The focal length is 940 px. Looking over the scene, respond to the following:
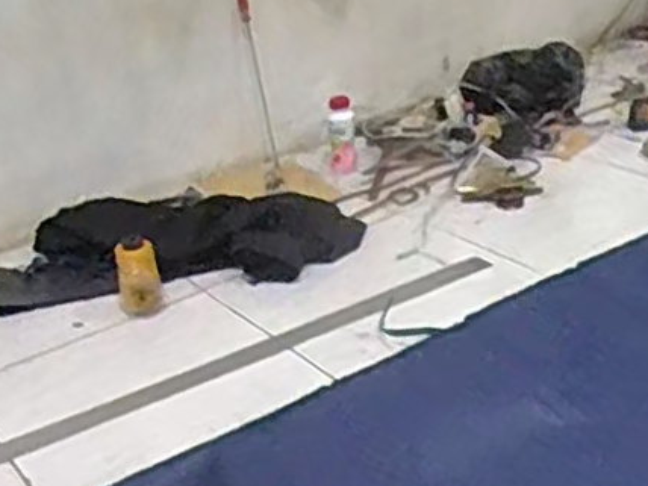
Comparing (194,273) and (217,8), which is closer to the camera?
(194,273)

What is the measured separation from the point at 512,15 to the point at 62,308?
1.293m

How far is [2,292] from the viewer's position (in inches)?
56.82

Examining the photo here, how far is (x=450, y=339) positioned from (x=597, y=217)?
53.4 cm

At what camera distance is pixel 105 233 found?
158.6cm

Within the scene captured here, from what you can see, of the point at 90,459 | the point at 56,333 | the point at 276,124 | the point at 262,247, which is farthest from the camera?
the point at 276,124

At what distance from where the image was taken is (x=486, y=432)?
3.229 feet

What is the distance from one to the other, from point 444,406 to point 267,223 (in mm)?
639

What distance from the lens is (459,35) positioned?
214.9 cm

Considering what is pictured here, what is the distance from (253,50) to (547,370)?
3.223 feet

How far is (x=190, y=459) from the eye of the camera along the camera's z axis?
983 millimetres

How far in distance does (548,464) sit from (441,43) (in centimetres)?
134.4

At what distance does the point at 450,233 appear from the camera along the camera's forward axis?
5.058 ft

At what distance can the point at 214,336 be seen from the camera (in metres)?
1.354

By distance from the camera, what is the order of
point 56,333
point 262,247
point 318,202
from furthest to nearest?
point 318,202
point 262,247
point 56,333

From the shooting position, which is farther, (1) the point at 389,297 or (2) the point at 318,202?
(2) the point at 318,202

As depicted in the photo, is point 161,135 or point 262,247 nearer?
point 262,247

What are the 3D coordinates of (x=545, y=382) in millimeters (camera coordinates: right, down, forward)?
(252, 160, 1093)

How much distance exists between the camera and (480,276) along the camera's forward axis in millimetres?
1429

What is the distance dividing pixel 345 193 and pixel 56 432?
78.4cm

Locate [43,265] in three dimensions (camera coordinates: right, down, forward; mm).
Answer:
(-461, 36, 1519)

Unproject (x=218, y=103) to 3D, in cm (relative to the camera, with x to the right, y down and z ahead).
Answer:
(-20.2, -26.4, 181.9)

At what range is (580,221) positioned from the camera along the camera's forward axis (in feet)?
5.163
